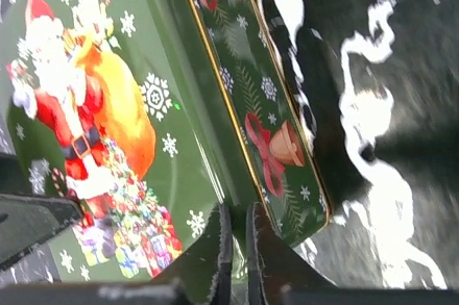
The approach-axis offset between the TCP and the Santa lid at column 38, row 7 is 4 inches.
